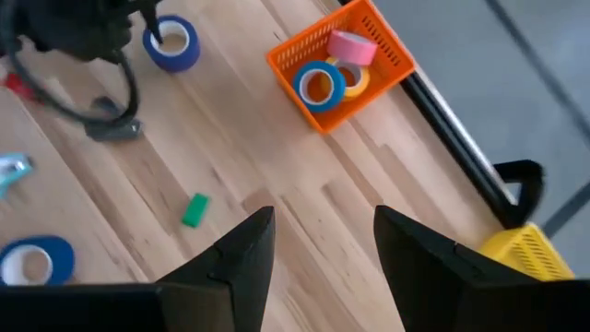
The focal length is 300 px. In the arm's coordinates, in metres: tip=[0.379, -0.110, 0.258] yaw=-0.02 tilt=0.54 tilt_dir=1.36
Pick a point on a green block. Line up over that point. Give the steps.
Green block: at (199, 202)
Spot straight below the gripper: (285, 217)
Gap right in the picture: about -0.100 m
Gap up in the picture: about 0.017 m
Picture right, in the arm's axes = (cos(yaw), sin(yaw)) = (cos(-0.02), sin(-0.02)) = (1.000, -0.020)
Picture up, in the arm's axes = (-sin(yaw), cos(yaw)) = (0.020, 1.000)
Move = gap right * picture right + gap up * picture up = -0.100 * (1.000, -0.020) + 0.017 * (0.020, 1.000) = (-0.100, 0.019) m
New position = tip + move = (0.379, -0.110) + (-0.100, 0.019) = (0.279, -0.091) m
Distance to move = sqrt((-0.100)^2 + 0.019^2) = 0.102 m
Already lined up (within 0.02 m)? 0.102 >= 0.02, so no
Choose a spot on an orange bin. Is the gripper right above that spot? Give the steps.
Orange bin: at (357, 18)
Spot straight below the gripper: (285, 217)
Gap right in the picture: about 0.088 m
Gap up in the picture: about 0.256 m
Picture right, in the arm's axes = (cos(yaw), sin(yaw)) = (cos(-0.02), sin(-0.02)) = (1.000, -0.020)
Picture up, in the arm's axes = (-sin(yaw), cos(yaw)) = (0.020, 1.000)
Move = gap right * picture right + gap up * picture up = 0.088 * (1.000, -0.020) + 0.256 * (0.020, 1.000) = (0.093, 0.254) m
New position = tip + move = (0.379, -0.110) + (0.093, 0.254) = (0.472, 0.144) m
Distance to move = sqrt(0.093^2 + 0.254^2) = 0.270 m
Lined up (within 0.02 m)? 0.270 >= 0.02, so no
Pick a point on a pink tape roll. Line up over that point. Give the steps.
Pink tape roll: at (351, 47)
Spot straight below the gripper: (285, 217)
Gap right in the picture: about 0.073 m
Gap up in the picture: about 0.202 m
Picture right, in the arm's axes = (cos(yaw), sin(yaw)) = (cos(-0.02), sin(-0.02)) = (1.000, -0.020)
Picture up, in the arm's axes = (-sin(yaw), cos(yaw)) = (0.020, 1.000)
Move = gap right * picture right + gap up * picture up = 0.073 * (1.000, -0.020) + 0.202 * (0.020, 1.000) = (0.077, 0.201) m
New position = tip + move = (0.379, -0.110) + (0.077, 0.201) = (0.456, 0.091) m
Distance to move = sqrt(0.077^2 + 0.201^2) = 0.215 m
Already lined up (within 0.02 m)? 0.215 >= 0.02, so no
